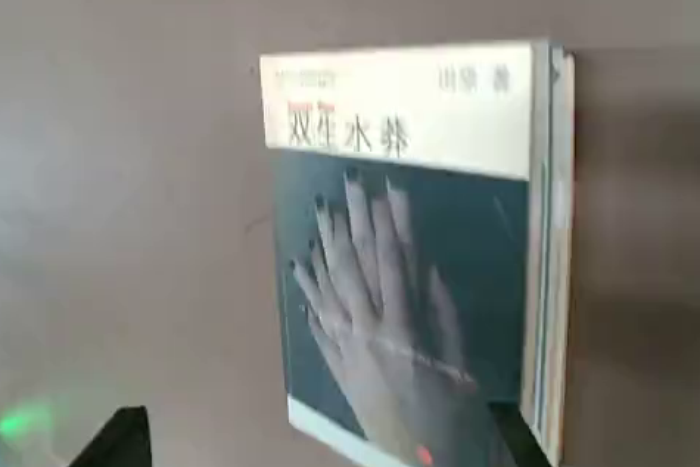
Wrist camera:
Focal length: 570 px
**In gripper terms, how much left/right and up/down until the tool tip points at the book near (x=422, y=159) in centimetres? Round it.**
right: 4 centimetres, then up: 6 centimetres

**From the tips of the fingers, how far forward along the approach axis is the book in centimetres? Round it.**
10 centimetres

